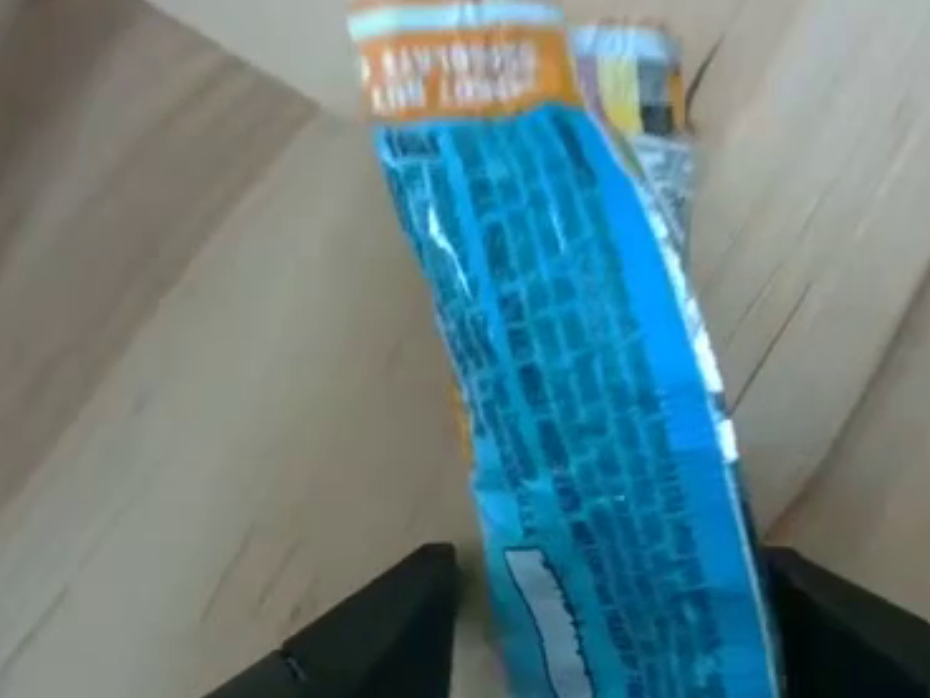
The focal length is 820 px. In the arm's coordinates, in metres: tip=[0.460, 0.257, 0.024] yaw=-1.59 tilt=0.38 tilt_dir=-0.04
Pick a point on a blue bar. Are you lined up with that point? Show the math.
Blue bar: at (587, 479)
Spot straight below the gripper: (605, 580)
Gap right in the image ~ -0.004 m
Gap up in the image ~ 0.014 m
Image right, in the arm's axes = (cos(yaw), sin(yaw)) = (cos(-1.59), sin(-1.59)) = (-0.019, -1.000)
Image up, in the arm's axes = (-sin(yaw), cos(yaw)) = (1.000, -0.019)
Move = gap right * image right + gap up * image up = -0.004 * (-0.019, -1.000) + 0.014 * (1.000, -0.019) = (0.014, 0.004) m
New position = tip + move = (0.460, 0.257) + (0.014, 0.004) = (0.474, 0.261) m
Distance to move = sqrt(0.014**2 + 0.004**2) = 0.015 m
Lined up (within 0.02 m)? 0.015 < 0.02, so yes
